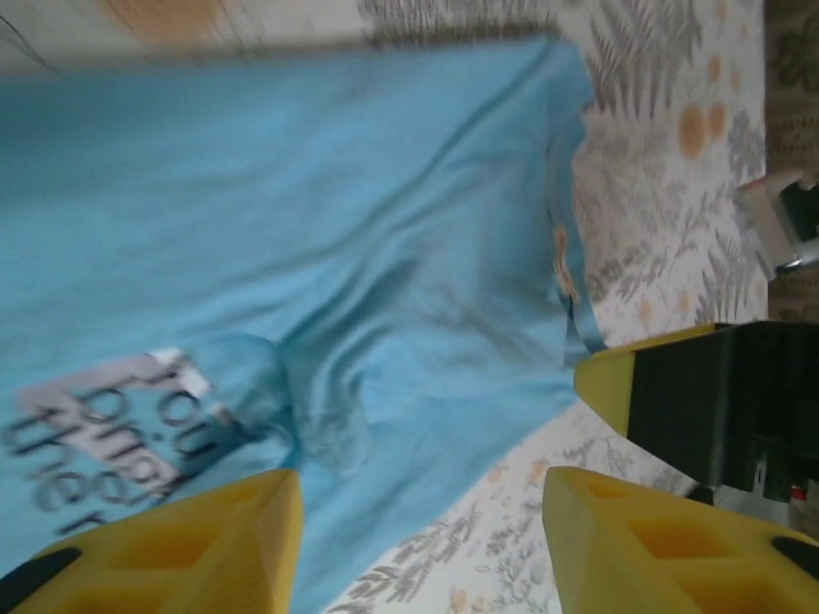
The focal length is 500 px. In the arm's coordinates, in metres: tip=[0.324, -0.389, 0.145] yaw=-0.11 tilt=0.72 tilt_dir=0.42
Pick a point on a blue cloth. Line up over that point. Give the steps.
Blue cloth: at (325, 227)
Going straight down, the gripper lands at: (232, 373)
Offset right in the picture ≈ 0.034 m
Offset up in the picture ≈ 0.054 m
Picture right, in the arm's axes = (cos(yaw), sin(yaw)) = (cos(-0.11), sin(-0.11)) = (0.994, -0.110)
Picture up, in the arm's axes = (-sin(yaw), cos(yaw)) = (0.110, 0.994)
Move = offset right * picture right + offset up * picture up = 0.034 * (0.994, -0.110) + 0.054 * (0.110, 0.994) = (0.040, 0.050) m
New position = tip + move = (0.324, -0.389) + (0.040, 0.050) = (0.364, -0.339) m
Distance to move = sqrt(0.040^2 + 0.050^2) = 0.064 m
Lined up before moving (within 0.02 m)? 0.064 >= 0.02, so no
